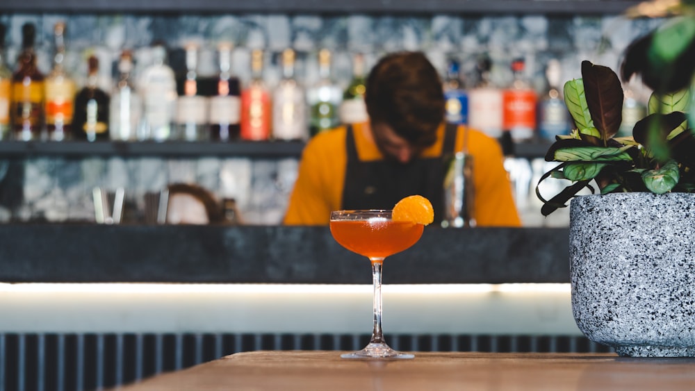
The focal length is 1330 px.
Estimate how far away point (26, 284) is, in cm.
236.7
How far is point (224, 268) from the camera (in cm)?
228.0
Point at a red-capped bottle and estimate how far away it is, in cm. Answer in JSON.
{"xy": [256, 103], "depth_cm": 317.0}
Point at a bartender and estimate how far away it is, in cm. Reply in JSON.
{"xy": [397, 153], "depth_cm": 293.9}
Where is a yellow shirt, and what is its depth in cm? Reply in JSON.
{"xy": [334, 161], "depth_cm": 297.4}
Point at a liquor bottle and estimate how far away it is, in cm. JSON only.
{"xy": [59, 91], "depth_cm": 318.4}
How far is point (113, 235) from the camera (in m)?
2.29
